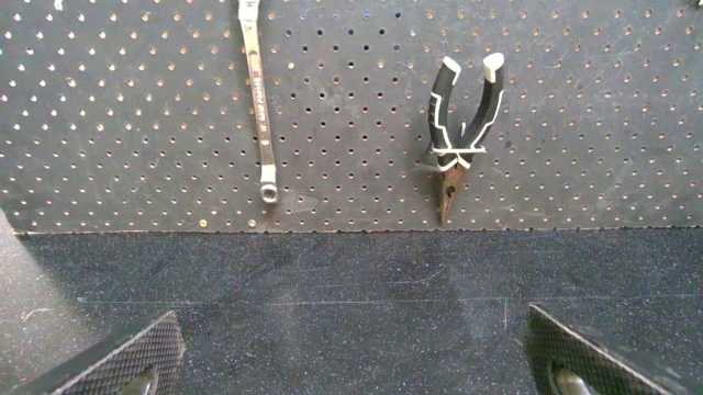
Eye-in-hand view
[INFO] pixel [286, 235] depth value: 37.9 centimetres
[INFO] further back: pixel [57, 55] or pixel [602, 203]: pixel [602, 203]
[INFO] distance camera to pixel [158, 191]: 36.0 centimetres
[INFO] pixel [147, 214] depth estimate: 37.2 centimetres
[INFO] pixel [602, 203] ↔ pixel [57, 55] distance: 53.1 centimetres
